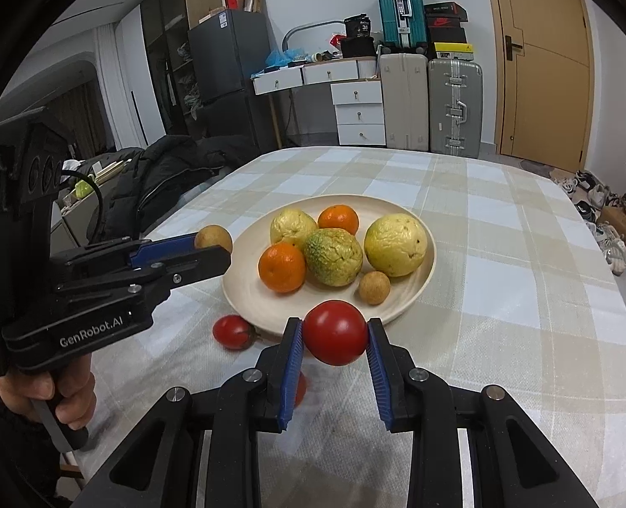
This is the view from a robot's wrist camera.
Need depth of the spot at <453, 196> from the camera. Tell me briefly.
Roughly 13.3 inches from the viewpoint.
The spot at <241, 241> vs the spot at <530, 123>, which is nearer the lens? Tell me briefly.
The spot at <241, 241>, I think.
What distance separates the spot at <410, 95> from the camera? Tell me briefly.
About 60.9 inches.
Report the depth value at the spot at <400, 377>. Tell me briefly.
Maybe 2.9 inches.
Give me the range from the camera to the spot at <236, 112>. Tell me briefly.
Approximately 89.3 inches.
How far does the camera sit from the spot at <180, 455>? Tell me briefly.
Approximately 1.8 inches.
